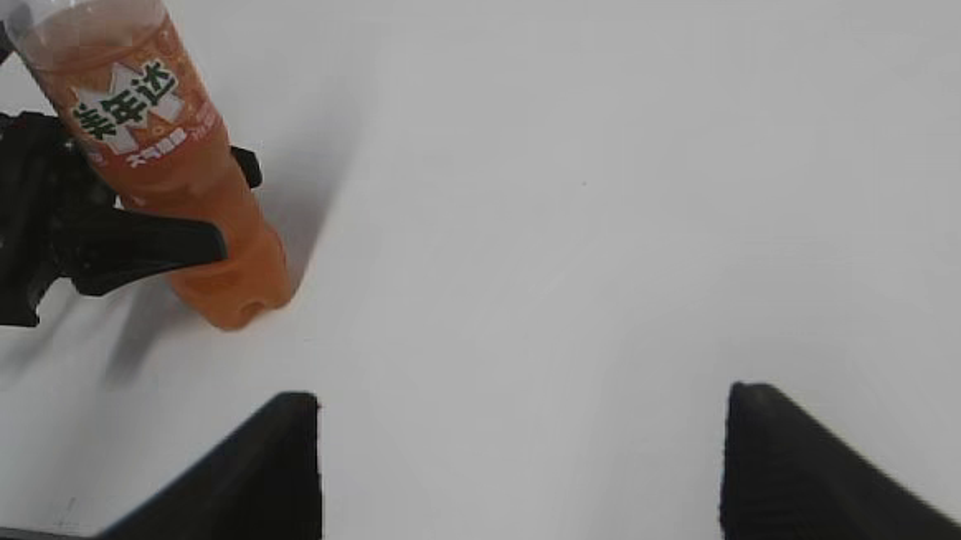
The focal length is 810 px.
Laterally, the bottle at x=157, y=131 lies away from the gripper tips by 15.0cm to the left.
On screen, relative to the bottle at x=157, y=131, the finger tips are lower.
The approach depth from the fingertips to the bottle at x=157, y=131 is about 24.5cm.
